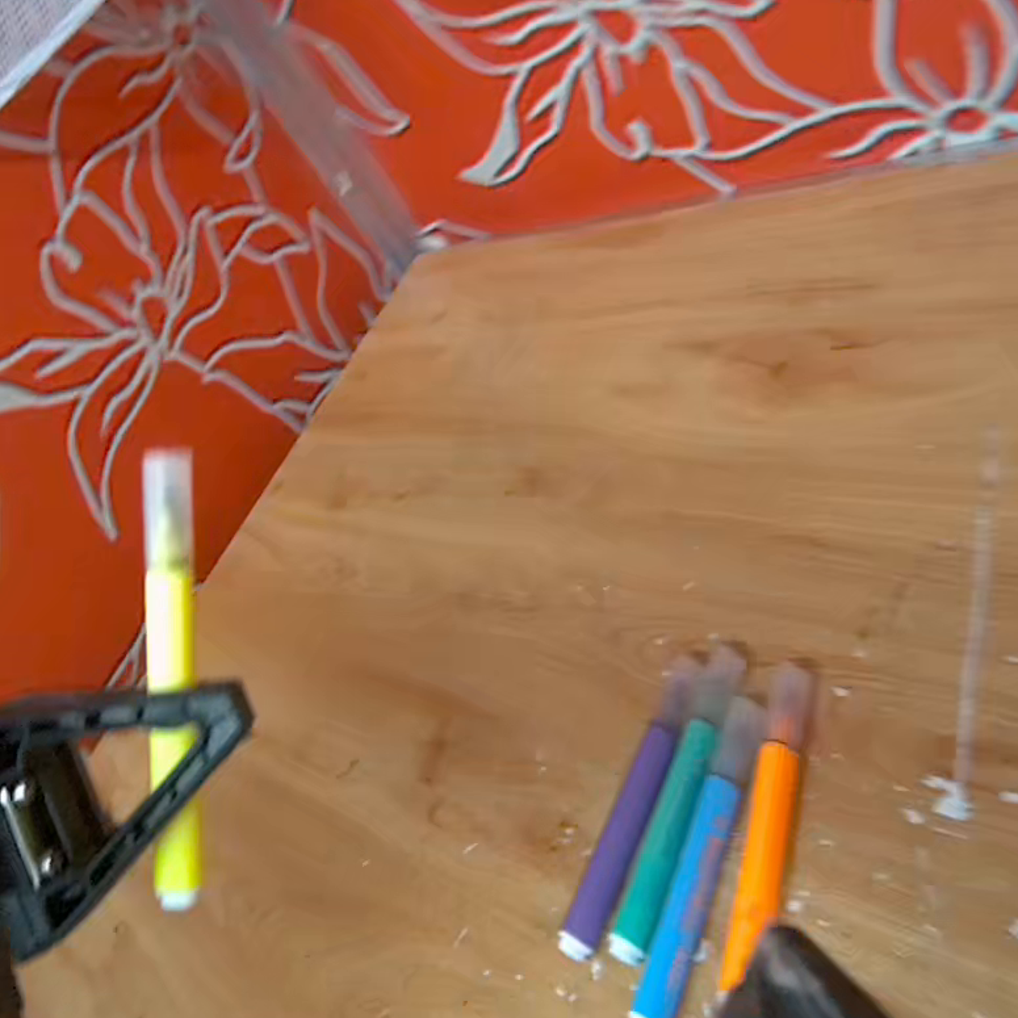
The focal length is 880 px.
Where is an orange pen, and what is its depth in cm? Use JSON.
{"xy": [791, 690], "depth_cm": 37.9}
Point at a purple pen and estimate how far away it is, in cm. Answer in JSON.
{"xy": [607, 871], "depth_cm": 37.6}
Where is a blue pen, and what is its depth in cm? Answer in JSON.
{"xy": [720, 800], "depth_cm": 36.5}
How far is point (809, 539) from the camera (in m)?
0.428
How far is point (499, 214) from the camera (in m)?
0.826
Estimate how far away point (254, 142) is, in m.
0.819
